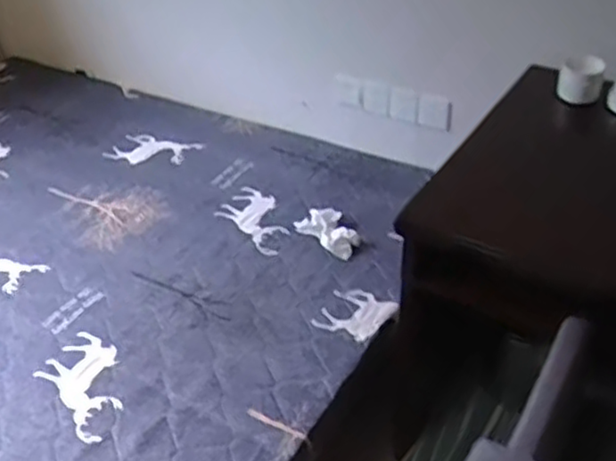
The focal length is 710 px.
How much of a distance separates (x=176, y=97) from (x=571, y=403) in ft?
5.895

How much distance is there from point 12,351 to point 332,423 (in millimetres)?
735

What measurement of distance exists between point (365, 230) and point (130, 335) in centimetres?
77.7

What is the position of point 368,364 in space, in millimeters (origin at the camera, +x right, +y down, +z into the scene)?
(148, 327, 1739)

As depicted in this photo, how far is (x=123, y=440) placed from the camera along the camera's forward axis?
1398 millimetres

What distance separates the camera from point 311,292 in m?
1.735

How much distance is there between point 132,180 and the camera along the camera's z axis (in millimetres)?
2144

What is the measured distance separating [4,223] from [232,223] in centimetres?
62.8

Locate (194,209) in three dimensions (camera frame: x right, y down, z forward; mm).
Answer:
(-320, -59, 2026)

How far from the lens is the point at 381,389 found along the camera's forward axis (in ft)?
5.955

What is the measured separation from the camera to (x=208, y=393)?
58.46 inches

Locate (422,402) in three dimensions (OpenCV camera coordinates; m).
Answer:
(0.296, 0.447, 1.845)

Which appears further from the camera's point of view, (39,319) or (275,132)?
(275,132)

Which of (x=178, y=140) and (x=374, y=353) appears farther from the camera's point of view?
(x=178, y=140)

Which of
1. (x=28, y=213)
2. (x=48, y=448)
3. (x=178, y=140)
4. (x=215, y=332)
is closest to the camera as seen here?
(x=48, y=448)

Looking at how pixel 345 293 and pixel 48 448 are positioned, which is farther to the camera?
pixel 345 293

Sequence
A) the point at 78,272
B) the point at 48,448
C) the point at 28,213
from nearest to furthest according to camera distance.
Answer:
1. the point at 48,448
2. the point at 78,272
3. the point at 28,213

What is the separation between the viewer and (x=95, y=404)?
1.464 m

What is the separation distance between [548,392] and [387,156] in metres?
1.100

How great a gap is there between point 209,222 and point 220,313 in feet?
1.205

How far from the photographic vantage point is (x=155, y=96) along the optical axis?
259.6cm

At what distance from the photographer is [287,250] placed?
183.8cm
